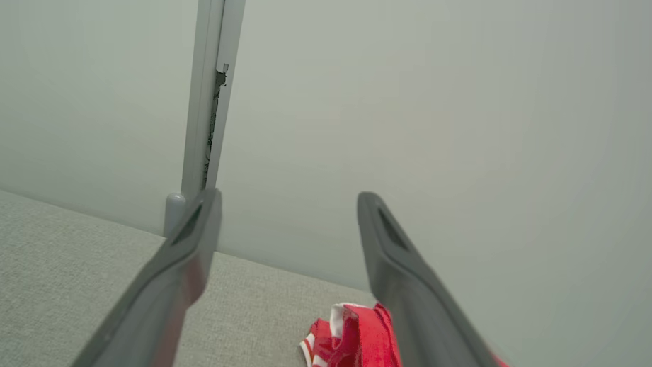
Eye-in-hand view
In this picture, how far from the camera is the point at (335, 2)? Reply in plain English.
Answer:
The z-distance from the camera to the point at (335, 2) is 0.48 meters.
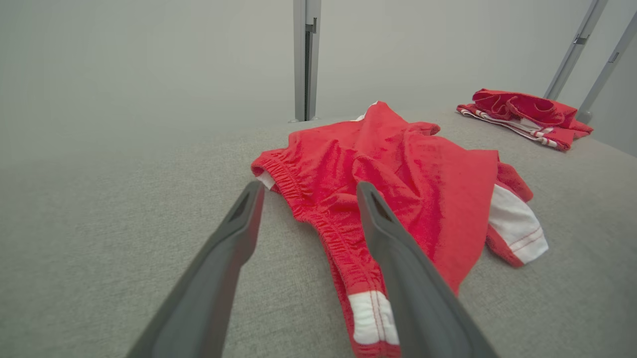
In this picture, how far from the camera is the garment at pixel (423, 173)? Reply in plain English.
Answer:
The z-distance from the camera to the garment at pixel (423, 173) is 0.21 meters.
